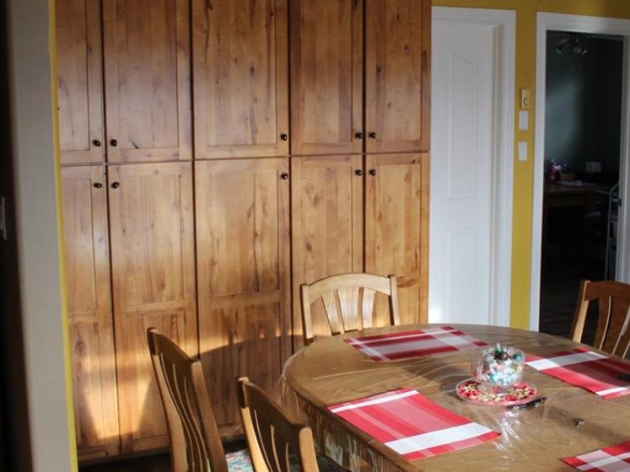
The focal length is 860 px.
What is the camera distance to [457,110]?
4.72 m

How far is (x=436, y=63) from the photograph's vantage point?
4.63 m

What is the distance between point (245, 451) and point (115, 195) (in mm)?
1171

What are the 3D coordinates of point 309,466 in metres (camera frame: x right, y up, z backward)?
(-0.01, -0.41, -1.53)

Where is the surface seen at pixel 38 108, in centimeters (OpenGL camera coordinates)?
(-71, 33, -222)

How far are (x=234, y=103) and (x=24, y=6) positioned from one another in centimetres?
144

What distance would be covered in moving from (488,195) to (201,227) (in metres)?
1.98

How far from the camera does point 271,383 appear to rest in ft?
12.4

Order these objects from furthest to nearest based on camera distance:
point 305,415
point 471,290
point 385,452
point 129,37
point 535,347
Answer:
point 471,290 → point 129,37 → point 535,347 → point 305,415 → point 385,452

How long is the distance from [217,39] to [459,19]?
1.66 meters

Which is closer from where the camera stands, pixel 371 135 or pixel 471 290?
pixel 371 135

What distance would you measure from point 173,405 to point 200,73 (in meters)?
1.56

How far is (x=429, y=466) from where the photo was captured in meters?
1.83

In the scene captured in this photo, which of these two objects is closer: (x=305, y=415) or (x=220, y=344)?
(x=305, y=415)

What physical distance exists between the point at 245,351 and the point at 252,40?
1.32 m

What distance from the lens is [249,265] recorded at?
366 cm

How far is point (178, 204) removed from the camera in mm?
3482

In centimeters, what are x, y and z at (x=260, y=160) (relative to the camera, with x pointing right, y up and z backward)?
(-23, 32, -361)

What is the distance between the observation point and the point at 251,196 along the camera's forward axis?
142 inches

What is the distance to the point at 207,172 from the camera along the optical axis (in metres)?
3.51

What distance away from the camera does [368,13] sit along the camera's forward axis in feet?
12.3

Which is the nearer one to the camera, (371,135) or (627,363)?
(627,363)

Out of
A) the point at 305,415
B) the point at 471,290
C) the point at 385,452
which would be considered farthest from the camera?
the point at 471,290
